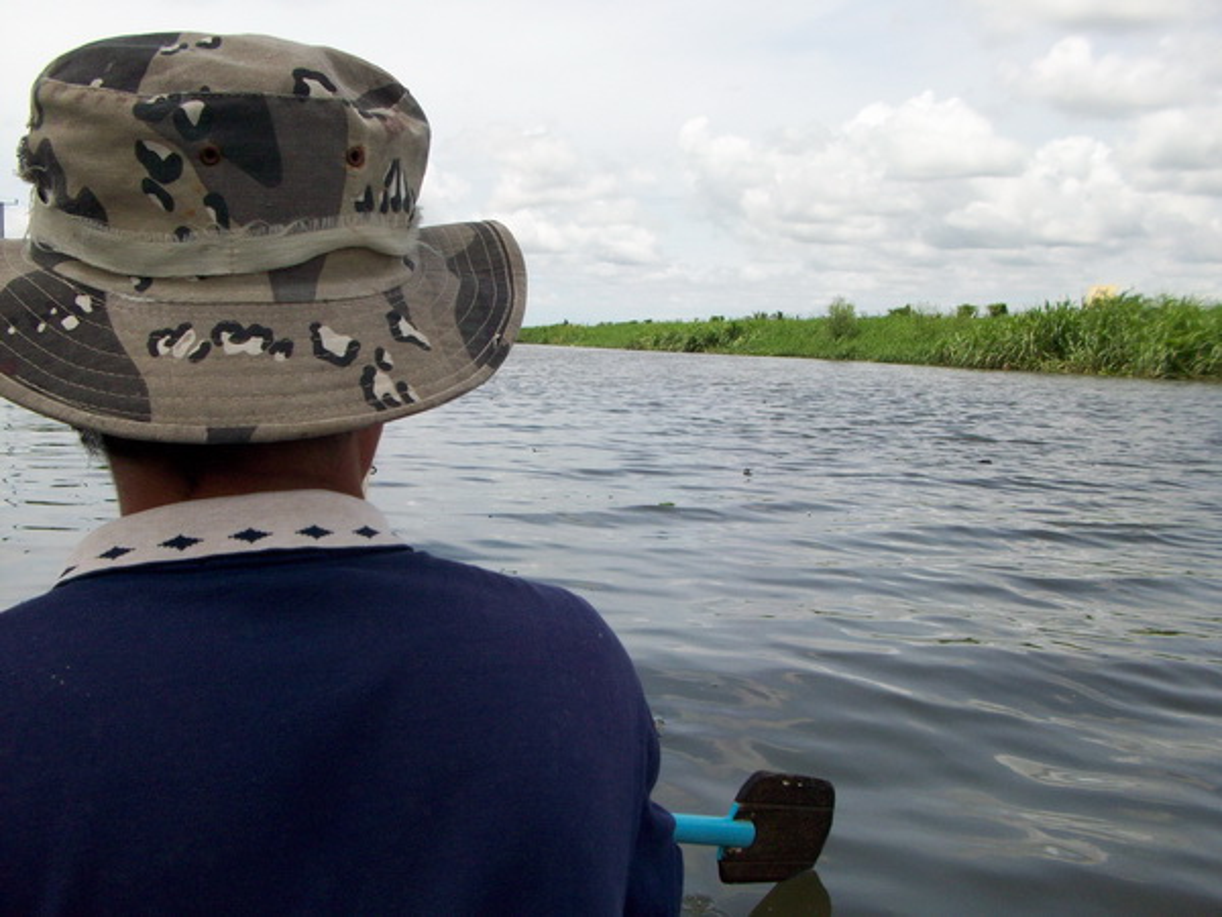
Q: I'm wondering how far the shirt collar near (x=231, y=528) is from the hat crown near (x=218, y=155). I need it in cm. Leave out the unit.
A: 21.2
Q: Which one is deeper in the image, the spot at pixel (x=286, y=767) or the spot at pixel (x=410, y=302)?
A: spot at pixel (x=410, y=302)
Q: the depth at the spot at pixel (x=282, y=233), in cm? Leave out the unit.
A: 100.3
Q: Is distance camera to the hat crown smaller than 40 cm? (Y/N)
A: N
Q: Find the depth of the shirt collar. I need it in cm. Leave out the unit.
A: 92.2
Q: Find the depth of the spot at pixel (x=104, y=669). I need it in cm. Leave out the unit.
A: 88.9
